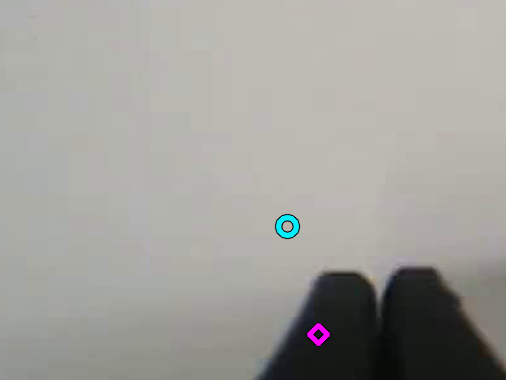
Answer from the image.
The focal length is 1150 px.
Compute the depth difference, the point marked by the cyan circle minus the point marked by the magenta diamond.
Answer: 0.335 m.
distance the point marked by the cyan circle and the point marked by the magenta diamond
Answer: 0.335 m.
